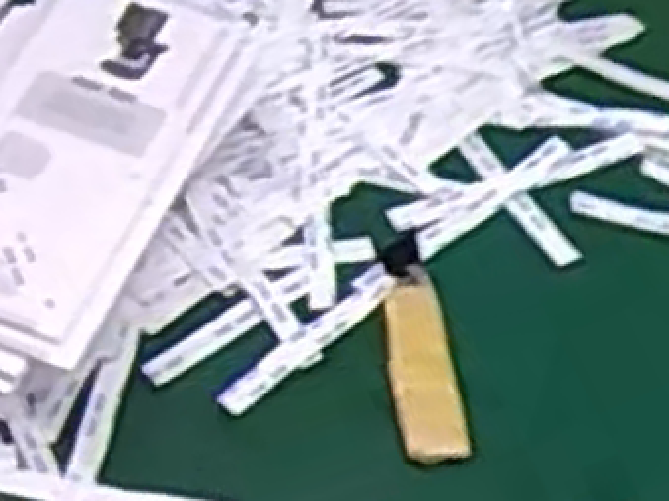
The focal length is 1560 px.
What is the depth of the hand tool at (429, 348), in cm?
59.0
